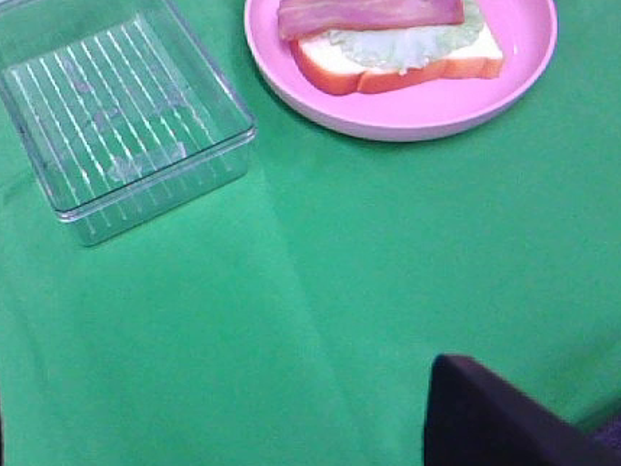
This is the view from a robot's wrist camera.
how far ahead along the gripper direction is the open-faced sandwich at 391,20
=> The open-faced sandwich at 391,20 is 40.8 cm ahead.
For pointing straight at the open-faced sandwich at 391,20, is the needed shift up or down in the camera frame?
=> I'd say up.
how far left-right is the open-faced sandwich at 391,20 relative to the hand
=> Probably 13.1 cm right.
